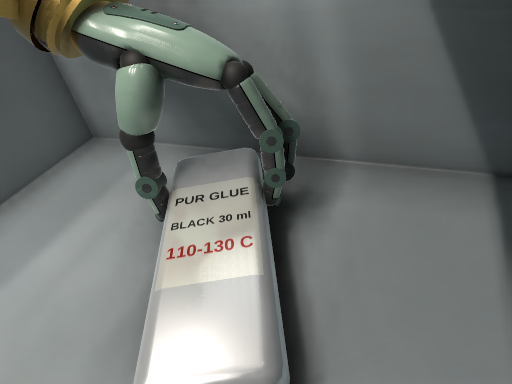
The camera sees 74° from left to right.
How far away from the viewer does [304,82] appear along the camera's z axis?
223 millimetres

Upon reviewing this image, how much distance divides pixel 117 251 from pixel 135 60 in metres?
0.116

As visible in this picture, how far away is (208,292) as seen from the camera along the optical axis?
14.2 cm

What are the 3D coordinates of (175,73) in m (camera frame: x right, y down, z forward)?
(-0.040, -0.058, 0.167)

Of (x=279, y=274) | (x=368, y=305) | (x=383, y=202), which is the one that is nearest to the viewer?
(x=368, y=305)

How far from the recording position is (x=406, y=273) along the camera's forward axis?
169 mm

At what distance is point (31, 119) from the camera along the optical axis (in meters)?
0.287

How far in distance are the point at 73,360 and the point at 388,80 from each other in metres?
0.225

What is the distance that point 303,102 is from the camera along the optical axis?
0.233m

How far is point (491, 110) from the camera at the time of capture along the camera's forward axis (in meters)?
0.192

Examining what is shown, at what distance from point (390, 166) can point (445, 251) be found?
3.08 inches

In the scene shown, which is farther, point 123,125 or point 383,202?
point 383,202

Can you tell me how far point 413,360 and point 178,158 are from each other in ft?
0.730

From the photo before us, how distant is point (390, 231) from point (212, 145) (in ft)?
0.535

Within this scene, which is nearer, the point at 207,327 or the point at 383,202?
the point at 207,327

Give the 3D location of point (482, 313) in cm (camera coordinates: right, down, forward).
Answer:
(9.9, 5.3, 14.8)

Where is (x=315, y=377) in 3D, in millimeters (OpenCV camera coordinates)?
(24, 76, 138)

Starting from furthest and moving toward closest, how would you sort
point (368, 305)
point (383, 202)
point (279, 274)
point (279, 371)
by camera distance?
1. point (383, 202)
2. point (279, 274)
3. point (368, 305)
4. point (279, 371)

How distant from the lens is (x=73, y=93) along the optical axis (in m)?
0.317

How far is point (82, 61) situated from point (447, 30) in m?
0.271

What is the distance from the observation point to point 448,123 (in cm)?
20.5

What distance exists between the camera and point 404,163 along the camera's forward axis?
23.3 centimetres

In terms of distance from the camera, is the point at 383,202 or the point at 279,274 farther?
the point at 383,202
